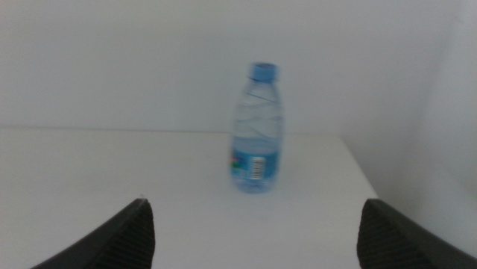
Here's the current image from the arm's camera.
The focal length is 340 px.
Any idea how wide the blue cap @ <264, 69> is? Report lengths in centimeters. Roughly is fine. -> Roughly 3 cm
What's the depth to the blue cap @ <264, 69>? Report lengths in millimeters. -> Roughly 376 mm
